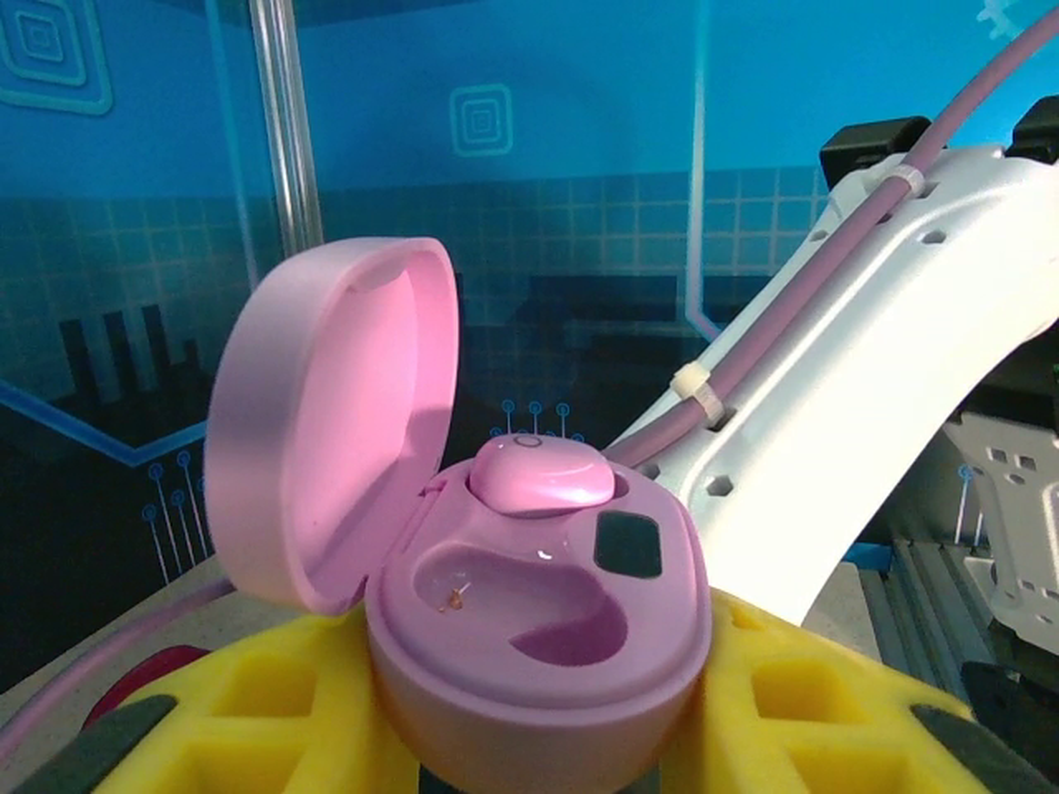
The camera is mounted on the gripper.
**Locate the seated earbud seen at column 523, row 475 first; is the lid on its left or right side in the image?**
left

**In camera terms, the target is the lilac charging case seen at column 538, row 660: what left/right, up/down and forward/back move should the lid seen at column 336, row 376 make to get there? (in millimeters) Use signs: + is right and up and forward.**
25, -28, -19

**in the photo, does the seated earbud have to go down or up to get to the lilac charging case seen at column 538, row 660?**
down

